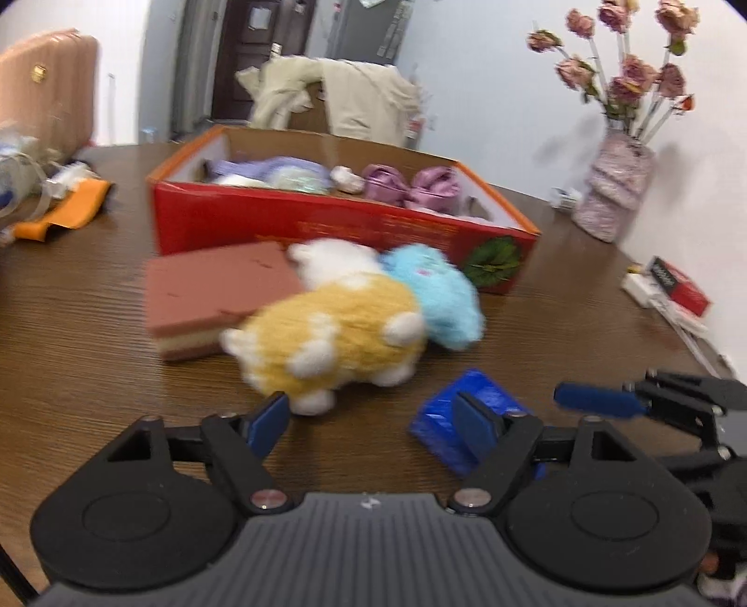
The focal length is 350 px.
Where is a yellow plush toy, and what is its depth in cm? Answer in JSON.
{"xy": [359, 327], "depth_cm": 17.3}
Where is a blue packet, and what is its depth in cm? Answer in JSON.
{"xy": [432, 427], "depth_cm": 16.7}
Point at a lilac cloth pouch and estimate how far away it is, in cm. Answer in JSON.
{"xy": [437, 190], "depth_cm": 40.1}
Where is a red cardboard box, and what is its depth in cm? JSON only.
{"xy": [195, 214], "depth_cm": 22.6}
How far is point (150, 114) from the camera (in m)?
2.110
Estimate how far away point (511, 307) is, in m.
0.315
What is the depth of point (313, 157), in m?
0.424
